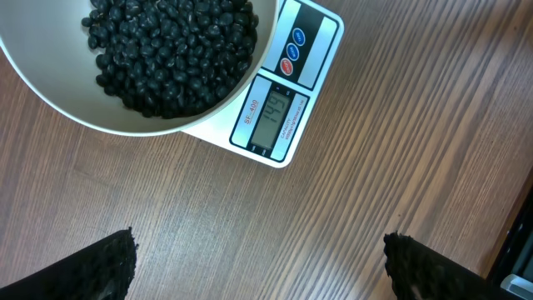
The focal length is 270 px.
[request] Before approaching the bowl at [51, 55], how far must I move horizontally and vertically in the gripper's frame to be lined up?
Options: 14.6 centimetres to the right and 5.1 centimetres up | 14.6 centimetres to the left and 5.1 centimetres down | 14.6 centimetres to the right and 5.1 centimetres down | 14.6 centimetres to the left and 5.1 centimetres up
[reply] 14.6 centimetres to the left and 5.1 centimetres up
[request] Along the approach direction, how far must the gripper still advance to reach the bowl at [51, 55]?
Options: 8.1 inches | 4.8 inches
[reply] 4.8 inches
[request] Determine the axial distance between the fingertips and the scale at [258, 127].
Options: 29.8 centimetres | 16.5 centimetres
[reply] 16.5 centimetres
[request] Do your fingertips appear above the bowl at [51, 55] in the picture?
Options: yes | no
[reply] no
